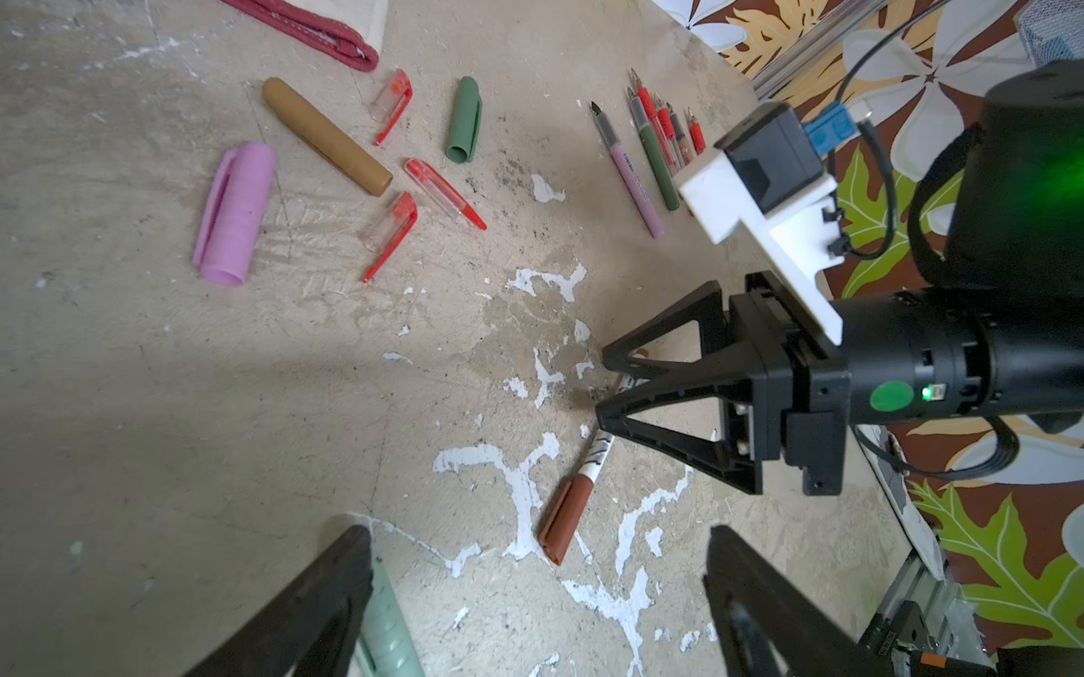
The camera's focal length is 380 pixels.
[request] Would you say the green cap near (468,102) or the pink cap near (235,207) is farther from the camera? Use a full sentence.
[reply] Of the green cap near (468,102) and the pink cap near (235,207), the one with the larger depth is the green cap.
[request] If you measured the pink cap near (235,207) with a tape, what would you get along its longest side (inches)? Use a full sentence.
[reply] Measured end to end, the pink cap near (235,207) is approximately 2.2 inches.
